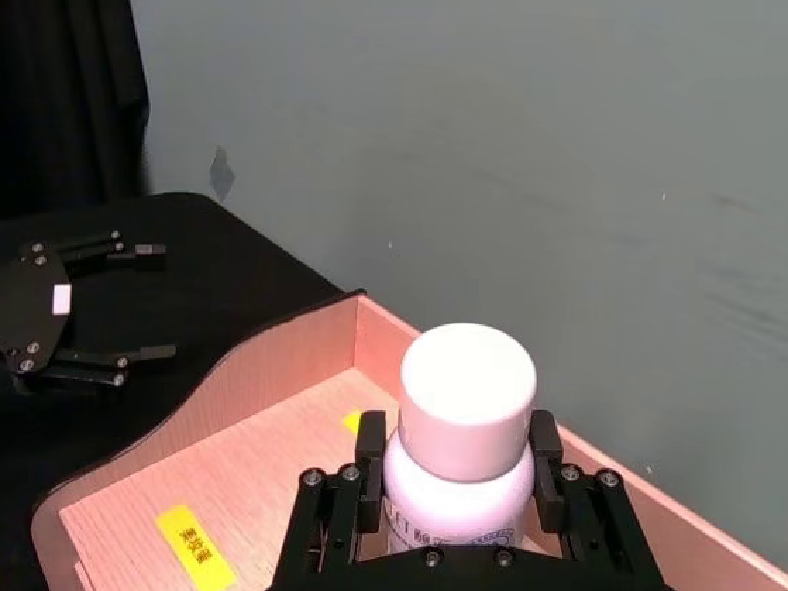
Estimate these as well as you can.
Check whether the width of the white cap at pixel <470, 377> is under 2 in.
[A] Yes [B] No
A
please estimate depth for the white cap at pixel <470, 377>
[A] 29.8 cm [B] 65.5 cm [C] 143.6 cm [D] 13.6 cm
D
